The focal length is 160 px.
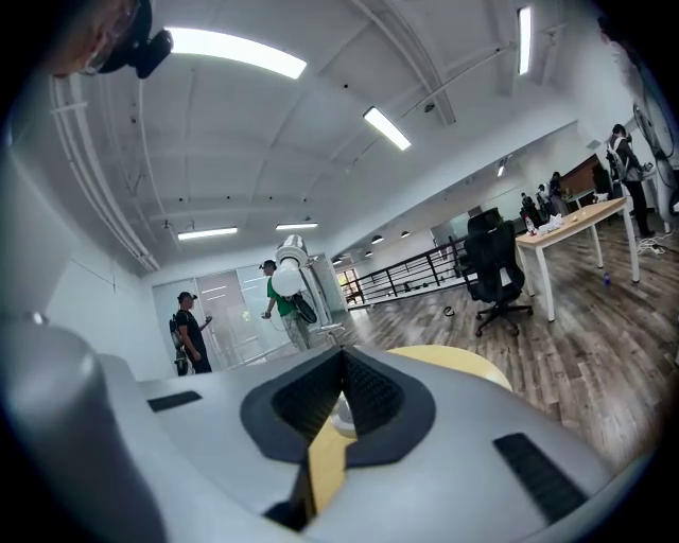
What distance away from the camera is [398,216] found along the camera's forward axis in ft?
13.122

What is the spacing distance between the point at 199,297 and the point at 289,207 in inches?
133.49

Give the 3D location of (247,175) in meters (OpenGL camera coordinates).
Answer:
(-2.038, 1.990, -2.909)

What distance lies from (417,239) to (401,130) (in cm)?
435.9

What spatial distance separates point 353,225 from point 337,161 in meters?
1.996

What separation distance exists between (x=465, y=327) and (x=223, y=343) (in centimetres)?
480.5

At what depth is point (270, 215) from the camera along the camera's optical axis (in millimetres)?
4414

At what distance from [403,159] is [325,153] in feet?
6.307

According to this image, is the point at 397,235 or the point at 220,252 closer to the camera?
the point at 220,252

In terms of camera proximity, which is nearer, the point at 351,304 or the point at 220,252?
the point at 220,252

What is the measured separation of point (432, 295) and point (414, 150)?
3.504m

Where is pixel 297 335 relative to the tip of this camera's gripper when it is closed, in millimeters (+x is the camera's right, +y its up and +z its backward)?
(-704, -1043, -2306)

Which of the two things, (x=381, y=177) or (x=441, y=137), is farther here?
(x=381, y=177)

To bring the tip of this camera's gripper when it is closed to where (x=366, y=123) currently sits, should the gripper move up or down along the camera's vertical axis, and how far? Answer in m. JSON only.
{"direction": "up", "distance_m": 2.953}

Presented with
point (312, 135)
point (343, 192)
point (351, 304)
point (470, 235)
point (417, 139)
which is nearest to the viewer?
point (470, 235)

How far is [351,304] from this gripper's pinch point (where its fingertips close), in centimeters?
587.2

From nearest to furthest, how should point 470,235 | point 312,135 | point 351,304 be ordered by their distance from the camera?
point 470,235
point 312,135
point 351,304

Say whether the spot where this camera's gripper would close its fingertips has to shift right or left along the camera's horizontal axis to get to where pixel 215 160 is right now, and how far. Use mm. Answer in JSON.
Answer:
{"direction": "left", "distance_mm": 2324}

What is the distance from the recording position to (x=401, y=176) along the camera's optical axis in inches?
140.80

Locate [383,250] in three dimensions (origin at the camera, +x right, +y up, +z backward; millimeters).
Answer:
(1679, 670, -6355)

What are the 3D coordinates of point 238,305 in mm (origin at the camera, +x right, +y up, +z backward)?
(-2695, -1005, -3695)

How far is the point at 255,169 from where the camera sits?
2839 mm

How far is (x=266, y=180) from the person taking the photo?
129.86 inches

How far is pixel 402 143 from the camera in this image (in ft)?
7.289

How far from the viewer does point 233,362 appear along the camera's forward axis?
3164 millimetres

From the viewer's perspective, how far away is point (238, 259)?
13.248ft

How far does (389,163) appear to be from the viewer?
365.8cm
